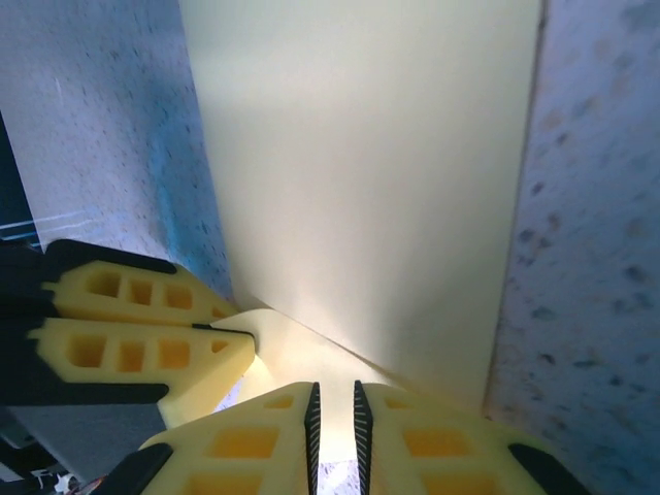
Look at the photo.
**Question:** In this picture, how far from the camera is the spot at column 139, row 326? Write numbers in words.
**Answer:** twelve centimetres

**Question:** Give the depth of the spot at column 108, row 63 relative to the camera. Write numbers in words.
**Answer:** eighteen centimetres

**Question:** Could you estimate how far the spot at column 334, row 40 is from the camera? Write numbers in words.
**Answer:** eight centimetres

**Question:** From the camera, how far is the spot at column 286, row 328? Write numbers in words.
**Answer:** thirteen centimetres

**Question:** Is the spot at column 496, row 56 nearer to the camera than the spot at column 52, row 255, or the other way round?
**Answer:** the spot at column 496, row 56

